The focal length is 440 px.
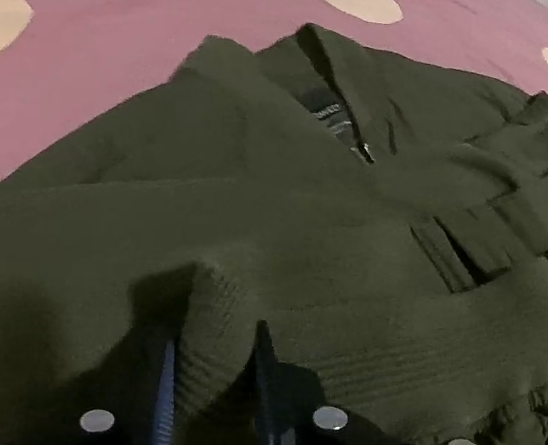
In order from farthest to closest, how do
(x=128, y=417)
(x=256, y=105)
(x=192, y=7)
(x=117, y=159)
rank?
(x=192, y=7)
(x=256, y=105)
(x=117, y=159)
(x=128, y=417)

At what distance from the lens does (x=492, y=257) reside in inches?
8.77

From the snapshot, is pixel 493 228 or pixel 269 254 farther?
pixel 493 228

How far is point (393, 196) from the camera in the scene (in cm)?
23.9

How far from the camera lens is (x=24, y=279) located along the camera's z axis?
152 mm

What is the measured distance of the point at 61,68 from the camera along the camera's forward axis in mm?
267

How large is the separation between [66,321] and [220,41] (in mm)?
221

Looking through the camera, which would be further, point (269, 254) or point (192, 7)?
point (192, 7)

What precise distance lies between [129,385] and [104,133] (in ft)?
0.573

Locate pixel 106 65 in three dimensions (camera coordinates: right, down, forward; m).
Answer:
(-0.117, -0.113, 0.281)

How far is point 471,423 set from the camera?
0.155 meters

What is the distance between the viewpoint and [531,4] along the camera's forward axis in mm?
685

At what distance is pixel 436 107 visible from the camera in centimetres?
32.4

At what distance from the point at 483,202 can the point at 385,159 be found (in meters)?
0.070

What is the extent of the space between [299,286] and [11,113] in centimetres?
20.7

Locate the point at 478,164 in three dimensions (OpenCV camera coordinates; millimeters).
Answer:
(142, -39, 276)

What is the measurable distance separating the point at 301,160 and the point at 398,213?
0.061 meters

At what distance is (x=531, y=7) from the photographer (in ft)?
2.202

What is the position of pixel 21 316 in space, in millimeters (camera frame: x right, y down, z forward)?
(-95, 36, 143)

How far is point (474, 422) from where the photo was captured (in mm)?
156

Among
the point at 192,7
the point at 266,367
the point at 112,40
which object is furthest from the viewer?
the point at 192,7

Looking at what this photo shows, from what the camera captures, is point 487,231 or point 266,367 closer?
point 266,367

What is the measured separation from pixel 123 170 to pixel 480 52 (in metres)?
0.443
